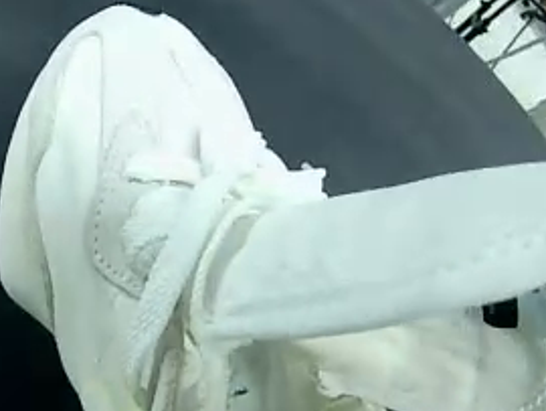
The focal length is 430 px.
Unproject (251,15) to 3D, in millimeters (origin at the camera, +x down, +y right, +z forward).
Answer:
(-149, -9, 313)

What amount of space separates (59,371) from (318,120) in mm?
232

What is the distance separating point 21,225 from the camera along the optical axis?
0.117m

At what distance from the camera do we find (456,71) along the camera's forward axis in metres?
0.412

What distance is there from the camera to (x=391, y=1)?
1.335ft

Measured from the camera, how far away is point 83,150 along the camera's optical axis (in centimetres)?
11.1

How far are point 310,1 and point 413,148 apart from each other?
0.499 ft

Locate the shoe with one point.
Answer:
(180,252)

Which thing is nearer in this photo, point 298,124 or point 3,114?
point 3,114

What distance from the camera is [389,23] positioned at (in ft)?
1.272

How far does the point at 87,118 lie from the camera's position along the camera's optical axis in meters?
0.115

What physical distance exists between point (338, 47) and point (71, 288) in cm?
30.3

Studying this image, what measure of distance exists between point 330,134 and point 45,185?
224 millimetres

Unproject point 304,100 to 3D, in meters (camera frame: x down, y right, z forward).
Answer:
(-0.075, 0.025, 0.302)

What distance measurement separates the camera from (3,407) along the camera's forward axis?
0.162 m

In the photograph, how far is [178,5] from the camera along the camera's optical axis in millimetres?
289

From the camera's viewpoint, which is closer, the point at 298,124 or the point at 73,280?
the point at 73,280

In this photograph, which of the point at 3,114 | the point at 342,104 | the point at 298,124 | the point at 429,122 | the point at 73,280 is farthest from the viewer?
the point at 429,122
